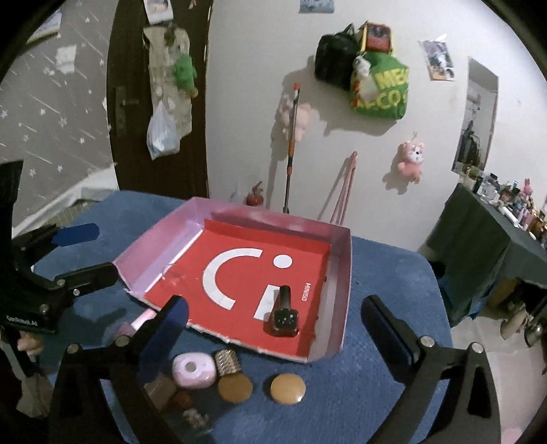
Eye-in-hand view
Input: Which of the black nail polish bottle seen at (283, 316) or the pink case seen at (194, 371) is the shorter distance from the camera?
Output: pink case
Input: Find which of the point at (254, 302) and the point at (381, 225) lies farther from the camera.
Output: point at (381, 225)
Input: What is the direct line distance between the point at (189, 399) and the point at (254, 302), in cm? Number only.
Output: 16.9
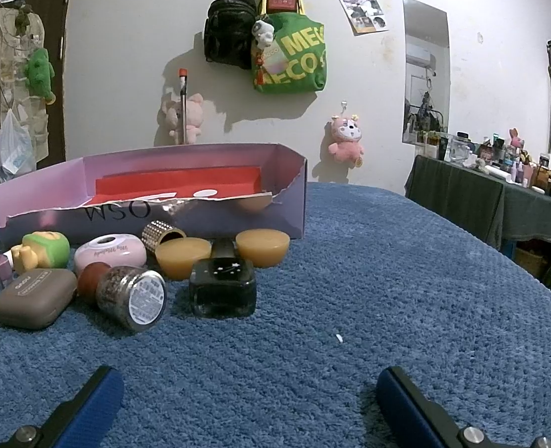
Input: Which of the point at (63, 110) or the pink round case seen at (109, 251) is the shorter distance from the camera?
Output: pink round case seen at (109, 251)
Input: Find which of the blue blanket seen at (423, 296) and the glitter jar seen at (132, 294) lies farther from the camera.
Output: blue blanket
Input: What is the direct line distance between the glitter jar seen at (132, 294) and the black square bottle seen at (222, 286), in cm? Number only.
Output: 4.4
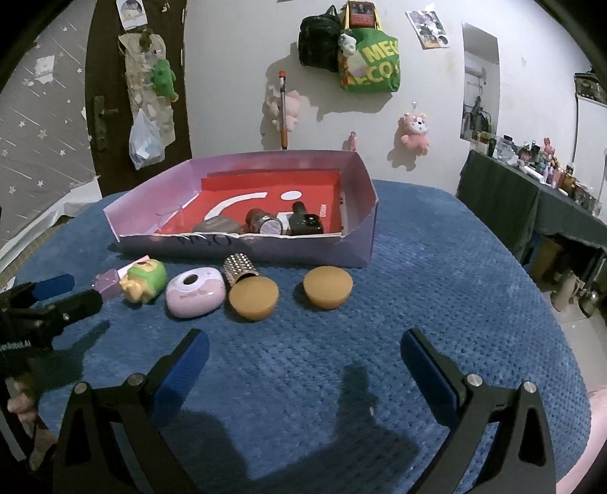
Input: Find which of the point at (292, 114) and the pale lilac round case seen at (195, 293) lies farther from the camera.
Output: point at (292, 114)
Input: What is the direct line distance between the pale lilac round case seen at (195, 293) and the point at (313, 455), in cm? Number only.
Output: 13.5
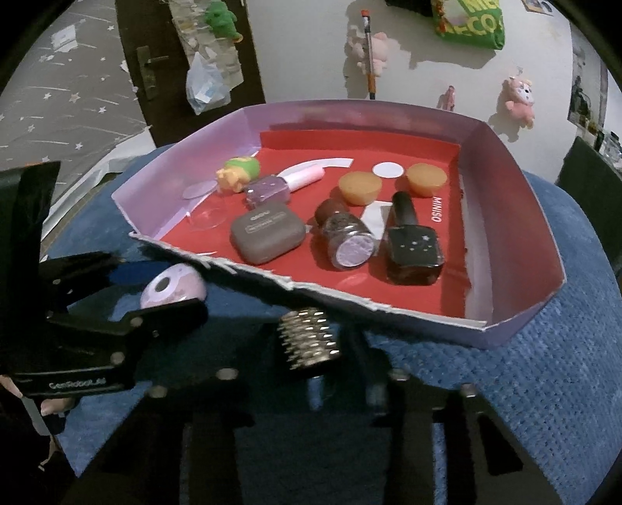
Input: What is the direct line distance between the point at (267, 461) and the studded cylinder seen at (309, 338), in cm? Number only.
Output: 6.8
